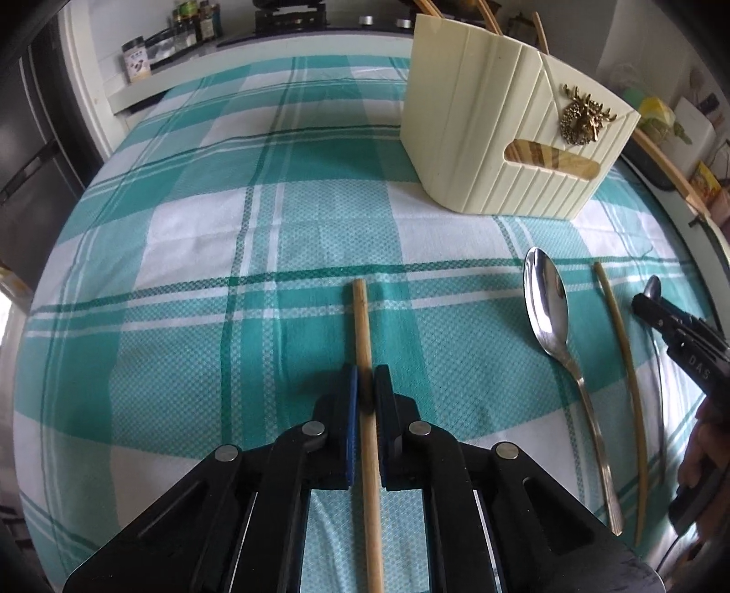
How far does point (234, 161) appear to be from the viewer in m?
0.203

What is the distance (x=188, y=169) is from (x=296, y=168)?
0.356 ft

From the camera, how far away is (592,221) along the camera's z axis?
201mm

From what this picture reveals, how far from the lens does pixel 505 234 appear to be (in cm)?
17.7

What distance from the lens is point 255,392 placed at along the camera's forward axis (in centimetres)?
11.9

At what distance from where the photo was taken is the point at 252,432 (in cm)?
11.0

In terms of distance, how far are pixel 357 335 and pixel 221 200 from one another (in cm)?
14.2

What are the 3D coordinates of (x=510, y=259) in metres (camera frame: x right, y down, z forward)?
(0.098, -0.028, 0.166)

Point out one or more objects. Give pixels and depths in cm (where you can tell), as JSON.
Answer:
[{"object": "teal checked tablecloth", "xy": [192, 256], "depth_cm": 15.4}, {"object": "small spoon", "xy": [654, 288]}, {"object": "brass deer emblem", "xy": [586, 117]}, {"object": "cream ribbed utensil holder", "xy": [479, 137], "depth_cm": 13.0}]

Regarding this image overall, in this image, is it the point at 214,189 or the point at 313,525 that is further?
the point at 214,189

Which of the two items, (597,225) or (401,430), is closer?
(401,430)

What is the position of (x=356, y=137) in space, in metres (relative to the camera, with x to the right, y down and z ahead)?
(-0.006, -0.150, 0.225)

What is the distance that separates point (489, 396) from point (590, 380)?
0.260 feet

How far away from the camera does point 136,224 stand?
0.549ft

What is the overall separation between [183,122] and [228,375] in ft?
1.140

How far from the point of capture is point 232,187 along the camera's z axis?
186mm

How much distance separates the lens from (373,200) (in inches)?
7.21

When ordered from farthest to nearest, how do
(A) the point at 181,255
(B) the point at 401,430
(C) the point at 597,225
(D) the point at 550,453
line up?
(C) the point at 597,225, (A) the point at 181,255, (D) the point at 550,453, (B) the point at 401,430
